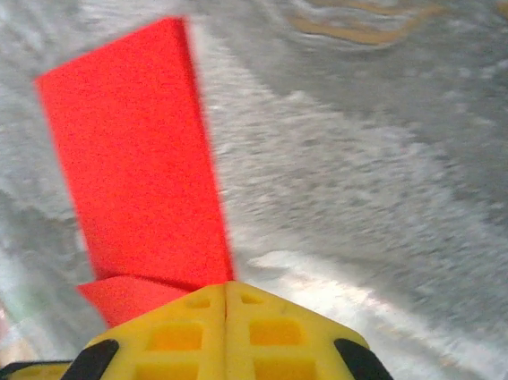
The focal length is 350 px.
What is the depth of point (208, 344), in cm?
6.2
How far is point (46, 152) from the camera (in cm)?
19.4
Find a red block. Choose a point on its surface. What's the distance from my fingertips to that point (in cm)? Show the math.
Where the fingertips would meet: pixel (226, 301), depth ≈ 9.3 cm
Red block: pixel (123, 104), depth ≈ 14.0 cm
Forward = object depth − fingertip depth = 14.0 − 9.3 = 4.7 cm
Right of the fingertips ≈ -4.1 cm
Down from the fingertips ≈ -6.2 cm
Straight-line distance = √(forward² + right² + down²) = √(4.7² + (-4.1)² + (-6.2)²) = 8.8 cm
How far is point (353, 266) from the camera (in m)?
0.095
